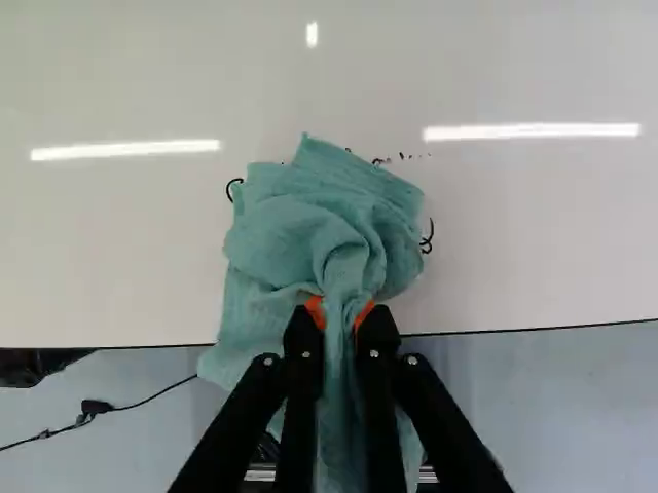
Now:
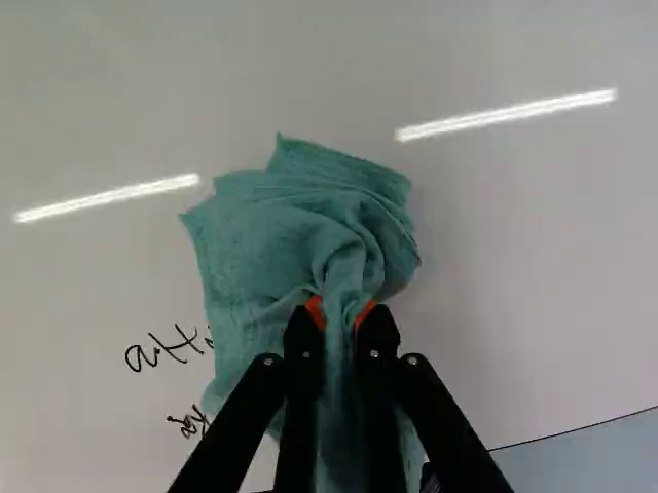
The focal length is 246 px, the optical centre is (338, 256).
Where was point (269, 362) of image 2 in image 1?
on the gripper
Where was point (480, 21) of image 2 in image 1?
out of view
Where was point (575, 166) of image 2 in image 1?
out of view
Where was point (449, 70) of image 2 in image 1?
out of view
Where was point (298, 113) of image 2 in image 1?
out of view
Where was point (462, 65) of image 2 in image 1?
out of view
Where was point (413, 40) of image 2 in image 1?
out of view
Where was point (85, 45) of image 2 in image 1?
out of view
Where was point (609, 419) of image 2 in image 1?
out of view
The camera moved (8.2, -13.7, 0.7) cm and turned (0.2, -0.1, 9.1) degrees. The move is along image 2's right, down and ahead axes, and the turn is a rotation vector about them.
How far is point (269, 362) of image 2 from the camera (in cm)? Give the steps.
In image 1: it moves with the camera, so can't triangulate
Estimated depth: about 12.1 cm
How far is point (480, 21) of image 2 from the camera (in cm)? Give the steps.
In image 1: out of view, so can't triangulate
Estimated depth: about 20.0 cm
